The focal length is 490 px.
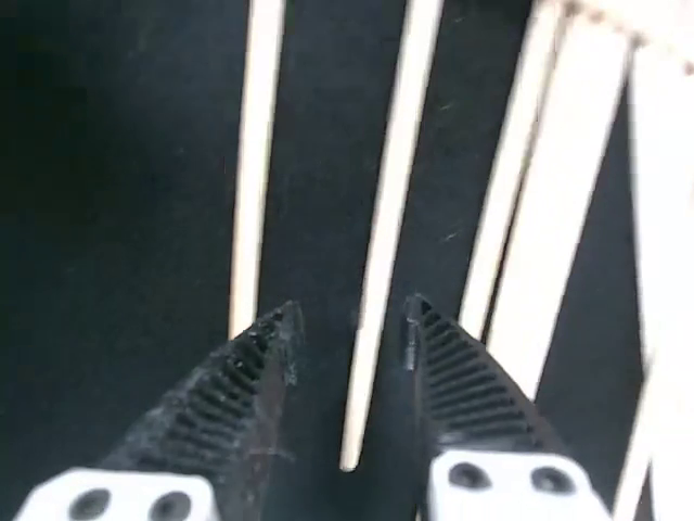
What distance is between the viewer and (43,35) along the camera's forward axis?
0.423 feet

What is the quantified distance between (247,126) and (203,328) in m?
0.06

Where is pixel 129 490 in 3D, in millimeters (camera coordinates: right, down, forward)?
(-31, 35, 73)

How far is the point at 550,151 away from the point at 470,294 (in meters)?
0.05

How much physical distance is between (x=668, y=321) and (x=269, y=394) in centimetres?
12.4

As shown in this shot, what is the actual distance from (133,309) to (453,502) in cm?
10.0

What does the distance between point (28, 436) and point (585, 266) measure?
0.17 meters

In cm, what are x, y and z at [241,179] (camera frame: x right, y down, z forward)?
(-2.8, -2.1, 13.6)

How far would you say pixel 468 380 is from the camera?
0.10 metres

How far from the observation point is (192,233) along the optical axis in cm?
13.6

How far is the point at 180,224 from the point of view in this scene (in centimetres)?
13.6

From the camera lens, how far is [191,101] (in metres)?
0.13

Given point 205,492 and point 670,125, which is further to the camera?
point 670,125

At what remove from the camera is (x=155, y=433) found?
8.8 cm

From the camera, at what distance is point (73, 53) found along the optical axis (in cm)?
13.0

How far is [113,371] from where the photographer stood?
13.7cm

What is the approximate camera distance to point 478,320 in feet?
0.48

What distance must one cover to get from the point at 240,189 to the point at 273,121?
0.02m

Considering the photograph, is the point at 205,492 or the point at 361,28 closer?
the point at 205,492

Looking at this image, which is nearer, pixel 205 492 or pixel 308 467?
pixel 205 492

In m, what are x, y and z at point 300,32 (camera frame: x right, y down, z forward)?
(-0.011, -0.061, 0.135)
